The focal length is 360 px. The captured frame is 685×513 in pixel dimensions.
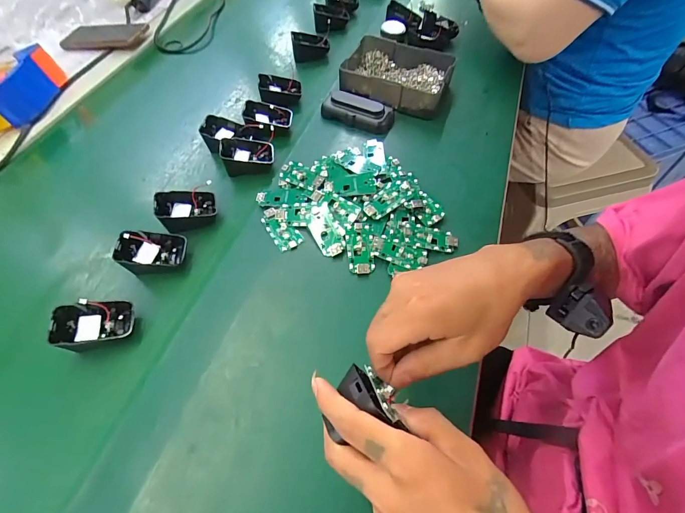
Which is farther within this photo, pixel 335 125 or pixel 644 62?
pixel 644 62

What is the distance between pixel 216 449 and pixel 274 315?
0.423ft

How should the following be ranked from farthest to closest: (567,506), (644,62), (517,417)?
(644,62) → (517,417) → (567,506)

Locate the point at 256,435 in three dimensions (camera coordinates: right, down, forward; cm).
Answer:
(-7.7, 16.0, 32.5)

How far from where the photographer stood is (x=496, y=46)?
2.234 ft

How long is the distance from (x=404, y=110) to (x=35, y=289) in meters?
0.634

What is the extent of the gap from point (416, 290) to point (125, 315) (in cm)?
31.4

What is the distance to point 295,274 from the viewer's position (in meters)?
0.408

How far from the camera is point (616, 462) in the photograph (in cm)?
33.0

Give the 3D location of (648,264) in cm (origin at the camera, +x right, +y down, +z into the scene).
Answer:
(27.6, 0.7, 32.8)

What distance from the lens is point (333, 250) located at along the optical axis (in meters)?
0.420

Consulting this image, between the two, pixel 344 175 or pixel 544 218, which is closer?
pixel 344 175

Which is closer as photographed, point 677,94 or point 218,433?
point 218,433

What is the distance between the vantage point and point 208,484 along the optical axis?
30.1 centimetres

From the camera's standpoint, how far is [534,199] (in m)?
0.839

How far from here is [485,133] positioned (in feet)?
1.796

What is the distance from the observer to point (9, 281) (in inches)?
21.20

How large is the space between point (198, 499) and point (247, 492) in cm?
3.8

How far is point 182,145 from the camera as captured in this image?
54.7cm

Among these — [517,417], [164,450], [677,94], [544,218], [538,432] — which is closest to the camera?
[164,450]

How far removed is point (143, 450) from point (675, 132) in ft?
4.969

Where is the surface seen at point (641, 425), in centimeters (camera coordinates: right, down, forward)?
(24.8, 14.1, 30.2)

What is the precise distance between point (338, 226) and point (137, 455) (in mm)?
293
